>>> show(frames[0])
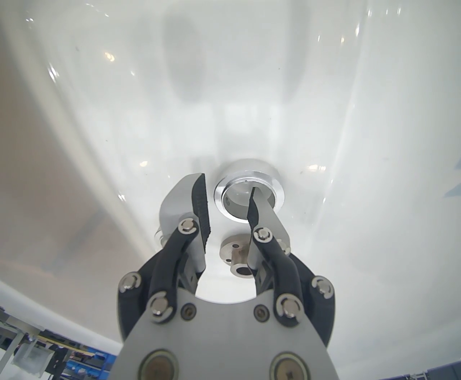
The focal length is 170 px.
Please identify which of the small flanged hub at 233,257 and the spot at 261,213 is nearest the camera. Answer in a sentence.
The spot at 261,213 sits closer.

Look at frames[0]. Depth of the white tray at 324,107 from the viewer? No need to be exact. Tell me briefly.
Around 9 cm.

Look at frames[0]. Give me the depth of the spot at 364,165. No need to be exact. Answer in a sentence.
I'd estimate 11 cm.

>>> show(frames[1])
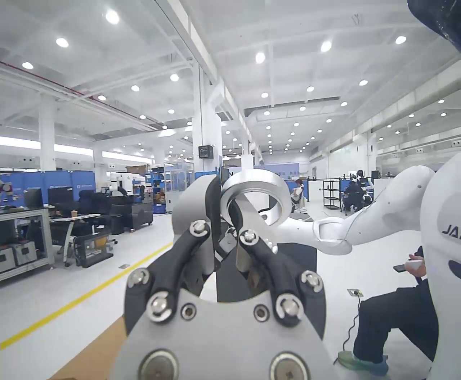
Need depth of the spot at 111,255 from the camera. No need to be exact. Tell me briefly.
288 cm from the camera.

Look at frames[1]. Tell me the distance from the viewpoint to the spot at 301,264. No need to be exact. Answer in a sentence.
It's roughly 118 cm from the lens.

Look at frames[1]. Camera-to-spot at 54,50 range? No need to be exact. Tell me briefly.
Looks like 315 cm.

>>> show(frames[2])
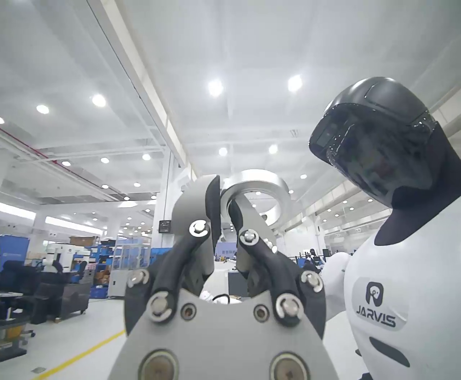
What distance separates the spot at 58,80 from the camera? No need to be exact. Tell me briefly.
About 379 cm.

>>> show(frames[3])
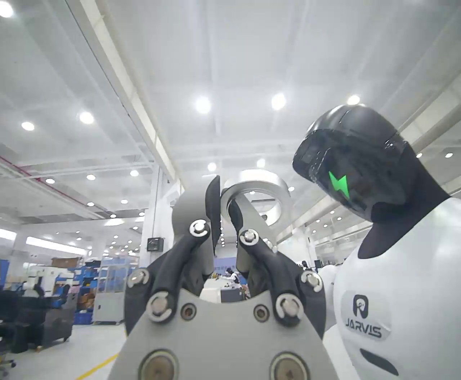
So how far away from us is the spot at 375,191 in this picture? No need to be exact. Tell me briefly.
29 cm from the camera.

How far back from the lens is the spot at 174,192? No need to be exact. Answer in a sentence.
It's roughly 670 cm from the lens.

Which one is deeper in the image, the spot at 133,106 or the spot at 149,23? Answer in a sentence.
The spot at 133,106 is further away.

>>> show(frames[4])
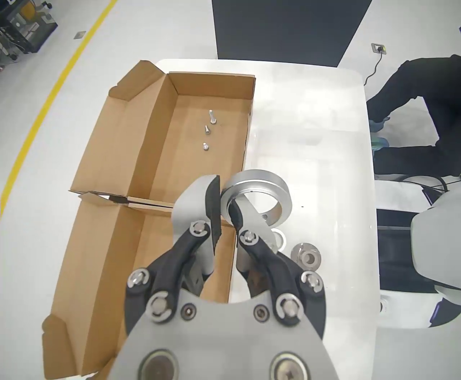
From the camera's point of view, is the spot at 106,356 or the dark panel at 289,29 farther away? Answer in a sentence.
The dark panel at 289,29 is deeper.

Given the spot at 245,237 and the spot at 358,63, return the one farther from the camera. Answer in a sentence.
The more distant is the spot at 358,63.

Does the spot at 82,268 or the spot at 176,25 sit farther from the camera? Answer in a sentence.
The spot at 176,25 is the farther one.

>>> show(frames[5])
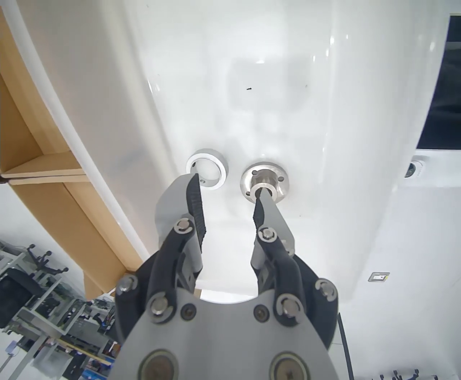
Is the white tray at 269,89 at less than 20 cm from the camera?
yes

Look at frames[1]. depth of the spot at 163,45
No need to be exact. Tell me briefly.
Around 328 cm.

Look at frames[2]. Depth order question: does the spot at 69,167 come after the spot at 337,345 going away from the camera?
yes

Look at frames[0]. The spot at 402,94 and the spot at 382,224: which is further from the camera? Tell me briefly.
The spot at 382,224, by depth.

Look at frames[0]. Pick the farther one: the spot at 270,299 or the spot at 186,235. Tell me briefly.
The spot at 186,235.

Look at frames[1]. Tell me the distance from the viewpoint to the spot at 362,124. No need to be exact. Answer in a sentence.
I'd estimate 646 cm.

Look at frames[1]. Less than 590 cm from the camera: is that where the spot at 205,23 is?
yes

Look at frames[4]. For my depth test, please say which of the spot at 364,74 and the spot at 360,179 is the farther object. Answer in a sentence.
That's the spot at 364,74.

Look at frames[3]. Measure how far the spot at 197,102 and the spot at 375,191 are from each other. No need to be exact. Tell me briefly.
~497 cm

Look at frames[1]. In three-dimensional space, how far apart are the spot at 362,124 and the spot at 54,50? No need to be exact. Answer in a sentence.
I get 953 cm.

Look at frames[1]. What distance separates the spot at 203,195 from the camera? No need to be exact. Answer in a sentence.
Its depth is about 11 cm.

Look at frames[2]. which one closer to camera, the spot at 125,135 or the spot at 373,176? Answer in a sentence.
The spot at 373,176 is nearer the lens.

